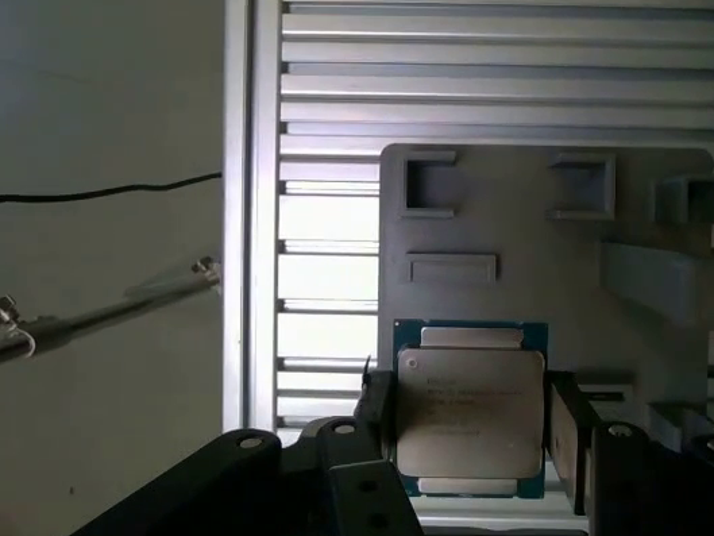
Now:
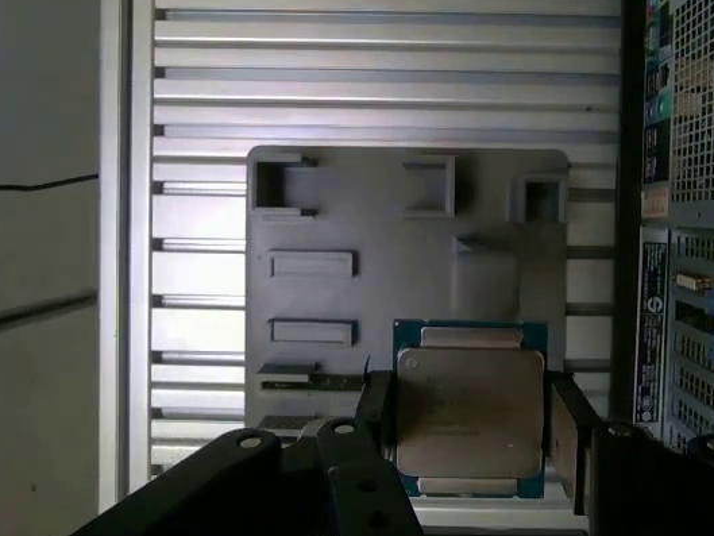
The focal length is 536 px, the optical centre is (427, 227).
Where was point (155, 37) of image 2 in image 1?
[283, 31]
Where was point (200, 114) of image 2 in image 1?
[329, 110]
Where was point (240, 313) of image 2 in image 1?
[372, 319]
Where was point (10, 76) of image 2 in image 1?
[47, 76]
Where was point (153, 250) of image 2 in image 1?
[278, 252]
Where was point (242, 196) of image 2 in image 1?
[375, 196]
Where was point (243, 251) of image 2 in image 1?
[376, 254]
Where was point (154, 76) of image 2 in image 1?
[281, 71]
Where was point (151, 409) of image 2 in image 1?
[277, 418]
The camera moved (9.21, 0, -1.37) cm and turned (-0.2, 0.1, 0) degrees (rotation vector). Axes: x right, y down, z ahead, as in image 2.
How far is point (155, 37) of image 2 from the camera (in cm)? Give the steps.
Same point in image 1: (283, 31)
Lens distortion: small
Without the rotation = (283, 31) rotated by (0.2, -0.1, 0) degrees = (282, 29)
Parallax in x = 282 − 155 = 127 px
Pixels from centre = 282 − 427 = -145 px
Depth = (focal length × move right − pixels from centre × move ahead) / parallax = (536 × 9.21 − (-145) × (-1.37)) / 127 = (4936.56 − 198.65) / 127 = 4737.91 / 127 = 37.3 cm
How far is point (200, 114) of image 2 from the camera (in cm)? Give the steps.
Same point in image 1: (329, 110)
Lens distortion: small
Without the rotation = (329, 110) rotated by (0.2, -0.1, 0) degrees = (328, 108)
Parallax in x = 328 − 200 = 128 px
Pixels from centre = 328 − 427 = -99 px
Depth = (focal length × move right − pixels from centre × move ahead) / parallax = (536 × 9.21 − (-99) × (-1.37)) / 128 = (4936.56 − 135.63) / 128 = 4800.93 / 128 = 37.5 cm
